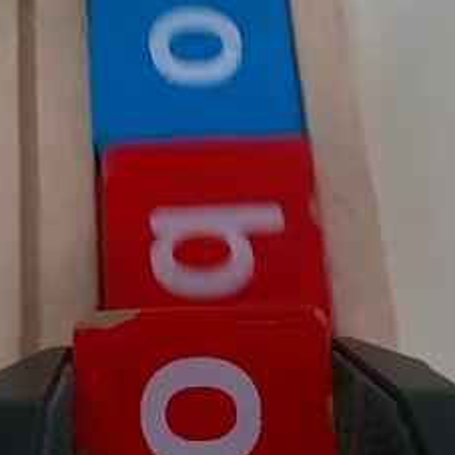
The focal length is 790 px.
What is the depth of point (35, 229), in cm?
11.7
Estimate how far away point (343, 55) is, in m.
0.127
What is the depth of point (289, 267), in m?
0.105
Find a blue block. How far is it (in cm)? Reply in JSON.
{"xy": [187, 43], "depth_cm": 11.6}
